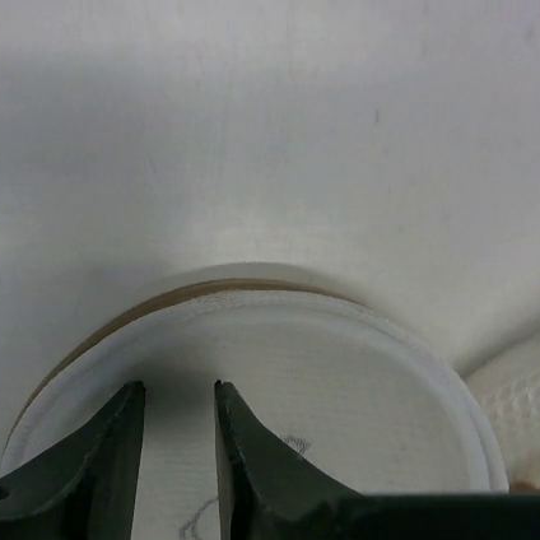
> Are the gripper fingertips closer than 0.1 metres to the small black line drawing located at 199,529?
Yep
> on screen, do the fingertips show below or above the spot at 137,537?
Above
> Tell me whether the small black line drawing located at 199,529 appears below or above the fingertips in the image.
Below
